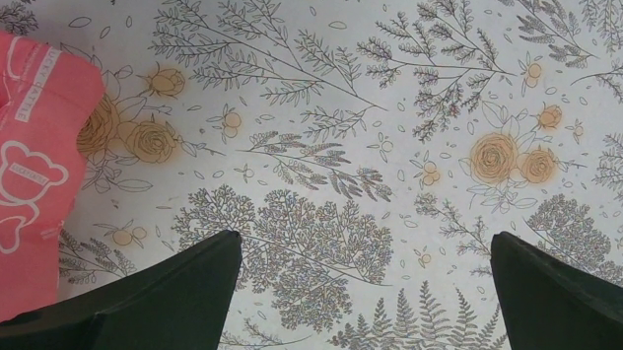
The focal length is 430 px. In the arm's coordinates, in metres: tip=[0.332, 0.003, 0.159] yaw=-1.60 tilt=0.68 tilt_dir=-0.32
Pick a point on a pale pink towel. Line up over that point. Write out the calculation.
Pale pink towel: pixel (27, 89)
Going straight down, the gripper lands at: (317, 164)
Error right in the image ≈ -0.144 m
Error up in the image ≈ 0.051 m
Image right, in the arm's axes = (cos(yaw), sin(yaw)) = (cos(-1.60), sin(-1.60)) = (-0.029, -1.000)
Image up, in the arm's axes = (-sin(yaw), cos(yaw)) = (1.000, -0.029)
Move = error right × image right + error up × image up = -0.144 × (-0.029, -1.000) + 0.051 × (1.000, -0.029) = (0.055, 0.143) m
New position = tip + move = (0.332, 0.003) + (0.055, 0.143) = (0.387, 0.146) m
Length of the move = √(0.055² + 0.143²) = 0.153 m
Lined up to begin with (within 0.02 m)? 0.153 ≥ 0.02, so no
